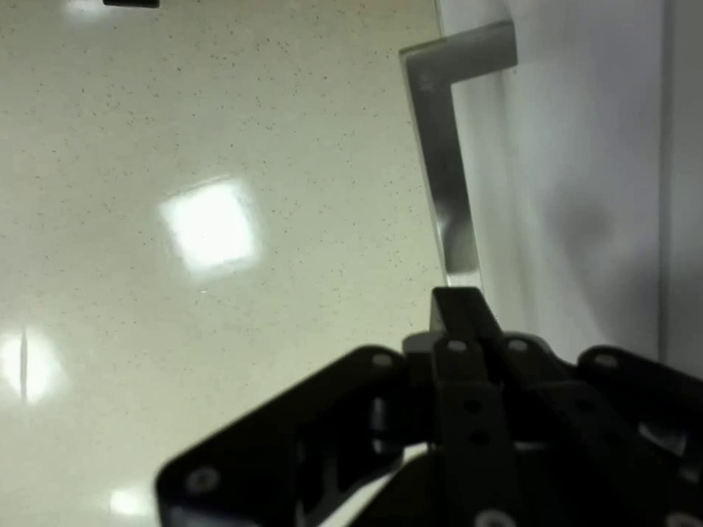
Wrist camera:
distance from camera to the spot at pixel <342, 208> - 91.9cm
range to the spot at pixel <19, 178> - 84.7cm
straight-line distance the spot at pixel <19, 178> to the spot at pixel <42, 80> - 16.3cm
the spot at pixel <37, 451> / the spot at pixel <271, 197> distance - 74.4cm
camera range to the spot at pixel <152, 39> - 77.1cm
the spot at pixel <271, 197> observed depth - 89.7cm
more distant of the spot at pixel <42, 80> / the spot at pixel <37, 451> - The spot at pixel <37, 451>
